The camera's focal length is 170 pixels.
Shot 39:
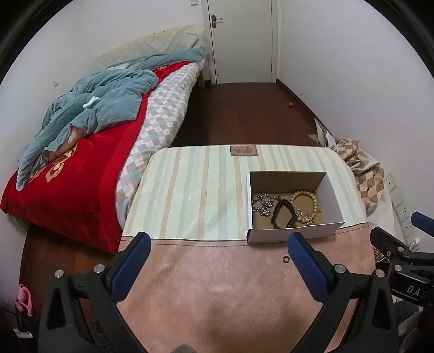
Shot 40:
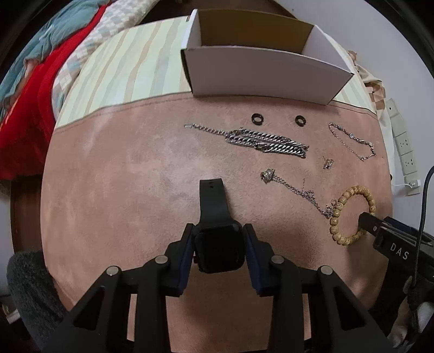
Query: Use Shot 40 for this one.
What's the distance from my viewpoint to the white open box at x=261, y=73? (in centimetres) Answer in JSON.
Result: {"estimate_cm": 13.9}
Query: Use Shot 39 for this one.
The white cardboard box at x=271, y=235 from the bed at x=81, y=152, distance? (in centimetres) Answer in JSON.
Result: {"estimate_cm": 65.3}
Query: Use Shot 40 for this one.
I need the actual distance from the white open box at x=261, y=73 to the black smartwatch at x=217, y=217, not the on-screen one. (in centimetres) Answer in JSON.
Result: {"estimate_cm": 14.5}
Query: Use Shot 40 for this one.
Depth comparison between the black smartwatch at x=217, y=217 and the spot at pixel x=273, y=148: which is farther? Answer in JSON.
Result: {"estimate": "spot at pixel x=273, y=148"}
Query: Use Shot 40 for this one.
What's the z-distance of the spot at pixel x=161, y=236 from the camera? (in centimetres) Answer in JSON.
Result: {"estimate_cm": 14.9}
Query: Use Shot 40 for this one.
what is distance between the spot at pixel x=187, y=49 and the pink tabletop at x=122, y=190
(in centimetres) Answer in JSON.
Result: {"estimate_cm": 15.4}
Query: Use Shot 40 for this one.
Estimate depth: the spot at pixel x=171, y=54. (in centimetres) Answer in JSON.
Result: {"estimate_cm": 19.3}
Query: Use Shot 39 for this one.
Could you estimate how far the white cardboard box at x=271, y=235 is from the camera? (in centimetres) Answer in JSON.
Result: {"estimate_cm": 25.9}
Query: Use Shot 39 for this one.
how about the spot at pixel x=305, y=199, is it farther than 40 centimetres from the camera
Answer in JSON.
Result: {"estimate": false}
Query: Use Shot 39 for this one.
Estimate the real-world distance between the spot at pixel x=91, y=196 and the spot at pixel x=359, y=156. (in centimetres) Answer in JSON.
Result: {"estimate_cm": 112.2}
